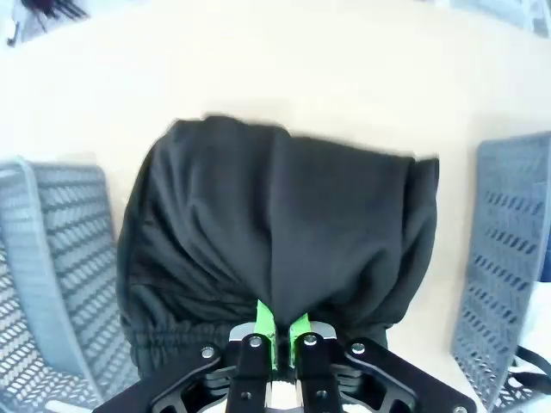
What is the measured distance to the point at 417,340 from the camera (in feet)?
1.10

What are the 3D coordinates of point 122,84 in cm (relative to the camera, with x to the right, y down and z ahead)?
(-16.2, -13.2, 28.6)

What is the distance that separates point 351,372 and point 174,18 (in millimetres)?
339

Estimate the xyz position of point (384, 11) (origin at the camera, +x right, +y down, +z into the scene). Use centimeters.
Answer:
(11.6, -20.9, 26.9)

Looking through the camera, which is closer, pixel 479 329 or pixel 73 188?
pixel 73 188

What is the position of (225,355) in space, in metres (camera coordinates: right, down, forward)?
(-0.017, 0.051, 0.099)

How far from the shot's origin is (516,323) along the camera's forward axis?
207 millimetres

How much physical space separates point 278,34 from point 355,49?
0.08 metres

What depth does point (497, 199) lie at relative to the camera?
10.08 inches

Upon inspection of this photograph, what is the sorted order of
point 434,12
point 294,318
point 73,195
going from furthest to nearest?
point 434,12 > point 73,195 > point 294,318

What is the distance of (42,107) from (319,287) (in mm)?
377

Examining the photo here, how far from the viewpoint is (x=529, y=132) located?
288 millimetres

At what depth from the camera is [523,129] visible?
0.29 m

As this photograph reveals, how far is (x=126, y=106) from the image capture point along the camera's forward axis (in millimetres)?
291

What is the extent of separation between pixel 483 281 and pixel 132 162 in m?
0.40

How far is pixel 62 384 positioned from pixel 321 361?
1.450ft

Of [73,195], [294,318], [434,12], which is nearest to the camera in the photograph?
[294,318]

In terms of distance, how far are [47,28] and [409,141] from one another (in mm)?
458

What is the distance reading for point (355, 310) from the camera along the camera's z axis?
0.13 metres

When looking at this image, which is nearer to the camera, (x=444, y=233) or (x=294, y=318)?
(x=294, y=318)

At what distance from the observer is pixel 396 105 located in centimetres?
28.8

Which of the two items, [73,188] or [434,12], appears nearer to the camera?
[73,188]

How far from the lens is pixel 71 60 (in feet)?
0.92
